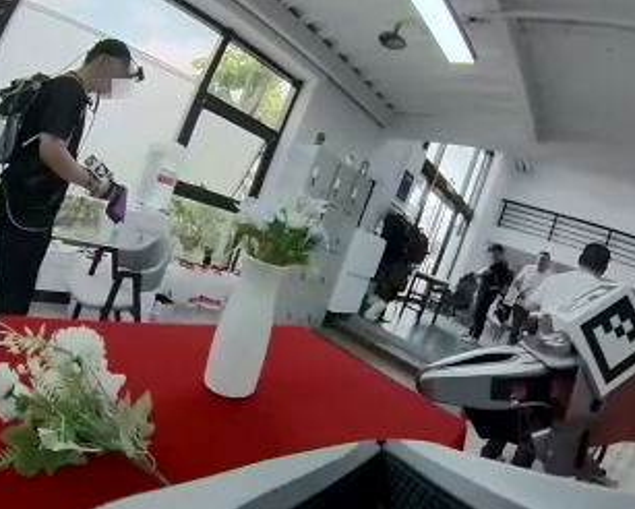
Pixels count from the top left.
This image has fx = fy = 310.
Pixel (522, 133) sits 266 centimetres from the camera.
Taking depth into account, pixel (394, 92) and pixel (522, 133) are 150 centimetres apart.
The camera sees pixel (329, 162) at a depth of 301 centimetres.
Pixel (143, 228) and pixel (199, 236) are 109 centimetres apart.
The estimated depth of pixel (394, 92) from the camera is 336 centimetres.
The camera is separated from pixel (199, 236) by 326 centimetres.
As far as I can tell, pixel (352, 290) is 371 centimetres from the camera.
